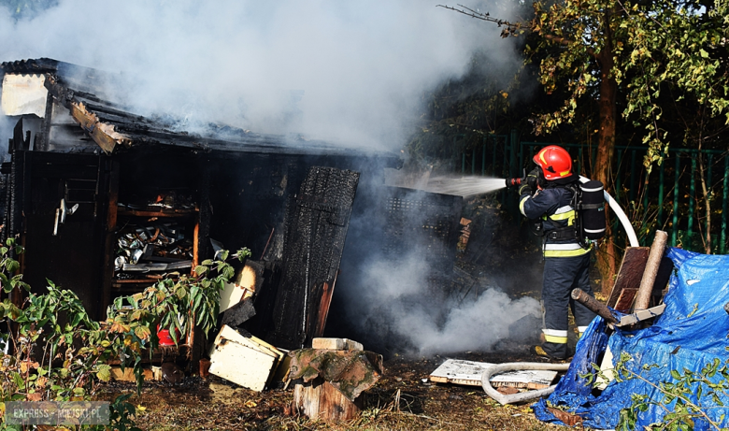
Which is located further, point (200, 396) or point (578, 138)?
point (578, 138)

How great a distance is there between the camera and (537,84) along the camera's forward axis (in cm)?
1000

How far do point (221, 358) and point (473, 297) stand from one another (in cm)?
350

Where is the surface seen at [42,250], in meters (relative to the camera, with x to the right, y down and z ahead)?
(-3.06, 0.33, 5.38)

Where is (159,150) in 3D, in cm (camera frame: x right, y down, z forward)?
(-201, -64, 552)

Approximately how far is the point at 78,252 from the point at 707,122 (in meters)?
8.47

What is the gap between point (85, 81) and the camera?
7.50 m

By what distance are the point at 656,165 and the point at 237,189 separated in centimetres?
697

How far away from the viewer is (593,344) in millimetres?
4766

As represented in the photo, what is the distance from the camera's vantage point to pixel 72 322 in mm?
3184

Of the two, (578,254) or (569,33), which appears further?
(569,33)

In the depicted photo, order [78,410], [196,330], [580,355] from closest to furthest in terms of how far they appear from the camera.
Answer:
[78,410]
[580,355]
[196,330]

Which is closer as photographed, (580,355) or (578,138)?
(580,355)

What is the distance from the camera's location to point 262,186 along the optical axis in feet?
23.2

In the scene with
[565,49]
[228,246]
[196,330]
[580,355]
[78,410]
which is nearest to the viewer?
[78,410]

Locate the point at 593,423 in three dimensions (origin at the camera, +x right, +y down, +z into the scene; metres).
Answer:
(1.82, 1.65, 4.48)

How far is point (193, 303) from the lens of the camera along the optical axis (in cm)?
347

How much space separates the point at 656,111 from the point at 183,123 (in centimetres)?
611

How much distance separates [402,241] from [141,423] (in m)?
4.01

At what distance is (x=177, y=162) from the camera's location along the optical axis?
6512mm

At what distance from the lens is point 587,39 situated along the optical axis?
7.38m

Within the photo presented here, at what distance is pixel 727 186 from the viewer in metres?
7.91

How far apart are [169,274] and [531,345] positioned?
4.31m
